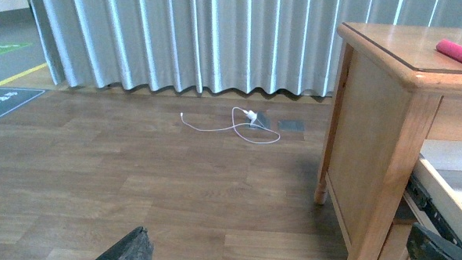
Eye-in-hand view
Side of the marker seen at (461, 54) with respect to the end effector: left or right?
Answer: Right
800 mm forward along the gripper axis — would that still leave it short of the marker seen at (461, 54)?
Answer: No
